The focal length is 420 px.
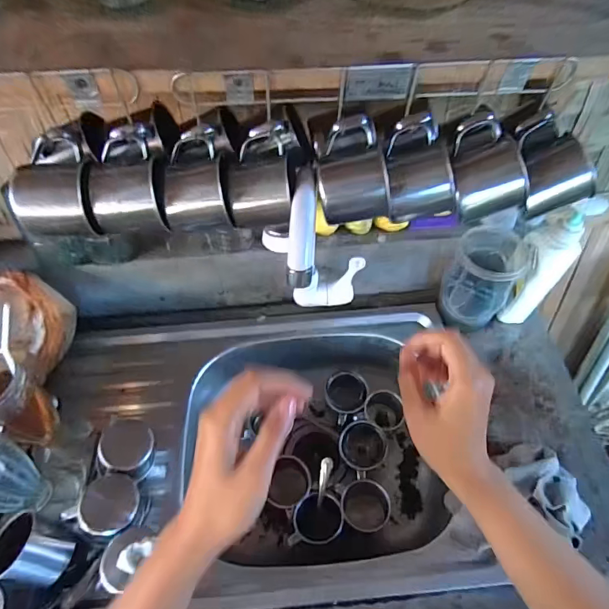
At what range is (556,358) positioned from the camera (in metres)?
0.664

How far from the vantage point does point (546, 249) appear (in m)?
0.592

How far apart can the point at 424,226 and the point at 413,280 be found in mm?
97

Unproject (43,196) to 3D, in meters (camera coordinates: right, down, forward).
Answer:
(-0.229, -0.094, 0.366)

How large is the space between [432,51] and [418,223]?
1.033 ft

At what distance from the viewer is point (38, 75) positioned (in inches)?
13.48

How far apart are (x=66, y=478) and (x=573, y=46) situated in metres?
0.756

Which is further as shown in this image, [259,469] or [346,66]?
[346,66]

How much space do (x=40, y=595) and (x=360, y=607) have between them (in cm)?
36.2

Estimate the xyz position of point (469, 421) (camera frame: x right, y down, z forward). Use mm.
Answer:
(128, 91, 324)

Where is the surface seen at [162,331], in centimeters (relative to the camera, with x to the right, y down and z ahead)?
(-26.2, 5.0, 77.0)

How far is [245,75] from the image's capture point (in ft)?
1.183

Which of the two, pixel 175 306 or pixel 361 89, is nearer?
pixel 361 89

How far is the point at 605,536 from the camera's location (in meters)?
0.515

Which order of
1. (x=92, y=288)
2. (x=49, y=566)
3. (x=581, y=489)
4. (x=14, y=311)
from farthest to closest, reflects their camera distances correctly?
(x=92, y=288) → (x=14, y=311) → (x=581, y=489) → (x=49, y=566)

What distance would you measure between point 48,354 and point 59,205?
341 millimetres

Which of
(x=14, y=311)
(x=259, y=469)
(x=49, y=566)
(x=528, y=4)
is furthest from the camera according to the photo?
(x=14, y=311)

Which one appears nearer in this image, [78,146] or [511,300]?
[78,146]

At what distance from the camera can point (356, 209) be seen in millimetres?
392

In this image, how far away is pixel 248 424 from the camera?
68.2cm

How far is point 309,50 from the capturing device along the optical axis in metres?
0.369

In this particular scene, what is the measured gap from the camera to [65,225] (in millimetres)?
386

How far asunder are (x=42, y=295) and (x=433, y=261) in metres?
0.604
